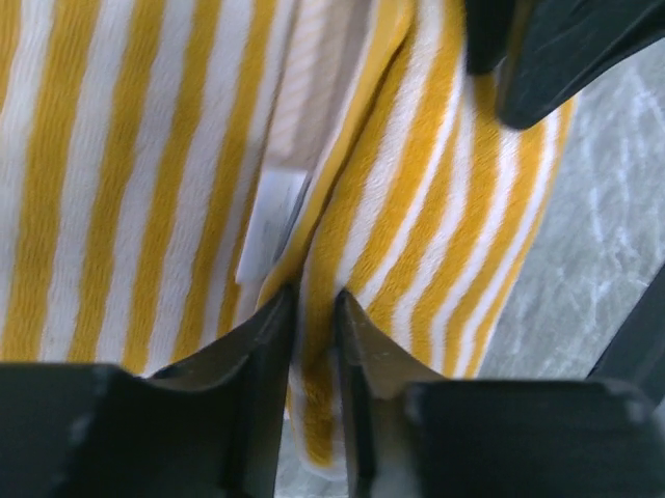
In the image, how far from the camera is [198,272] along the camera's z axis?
150 mm

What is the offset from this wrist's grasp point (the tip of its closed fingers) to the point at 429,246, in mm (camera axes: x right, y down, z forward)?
(43, -20, 2)

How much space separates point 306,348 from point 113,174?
0.09 meters

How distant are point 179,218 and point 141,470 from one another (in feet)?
0.36

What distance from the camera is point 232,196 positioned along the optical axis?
147mm

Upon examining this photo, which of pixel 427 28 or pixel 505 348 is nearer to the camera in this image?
pixel 427 28

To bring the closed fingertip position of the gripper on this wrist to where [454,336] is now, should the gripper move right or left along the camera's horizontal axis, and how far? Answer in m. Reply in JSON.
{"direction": "right", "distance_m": 0.059}

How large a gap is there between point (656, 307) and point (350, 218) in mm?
303

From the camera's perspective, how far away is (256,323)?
0.11 m

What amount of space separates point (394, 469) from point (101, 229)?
124 mm

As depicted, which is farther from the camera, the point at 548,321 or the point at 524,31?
the point at 548,321

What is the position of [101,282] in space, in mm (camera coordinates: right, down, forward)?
(-78, 11, 138)

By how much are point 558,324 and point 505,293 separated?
0.11 metres

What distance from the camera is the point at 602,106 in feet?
0.72

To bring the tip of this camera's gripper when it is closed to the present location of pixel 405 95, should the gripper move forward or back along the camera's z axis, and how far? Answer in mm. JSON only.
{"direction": "back", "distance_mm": 21}

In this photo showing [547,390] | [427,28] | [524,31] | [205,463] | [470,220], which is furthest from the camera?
[470,220]

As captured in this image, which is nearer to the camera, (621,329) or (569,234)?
(569,234)

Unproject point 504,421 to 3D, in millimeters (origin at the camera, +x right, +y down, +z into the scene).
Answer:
(14, 13, 31)

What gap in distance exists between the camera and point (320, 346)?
14.1 centimetres

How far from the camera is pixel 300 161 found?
0.14 metres

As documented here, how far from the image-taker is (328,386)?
144 millimetres

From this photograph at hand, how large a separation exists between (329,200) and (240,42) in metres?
0.06

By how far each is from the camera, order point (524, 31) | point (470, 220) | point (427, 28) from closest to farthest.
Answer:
point (524, 31), point (427, 28), point (470, 220)

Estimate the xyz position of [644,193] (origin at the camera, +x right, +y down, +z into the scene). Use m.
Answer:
(0.203, -0.038, 0.260)

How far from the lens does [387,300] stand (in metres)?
0.15

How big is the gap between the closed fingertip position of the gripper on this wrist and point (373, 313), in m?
0.02

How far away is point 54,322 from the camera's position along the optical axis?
0.14 m
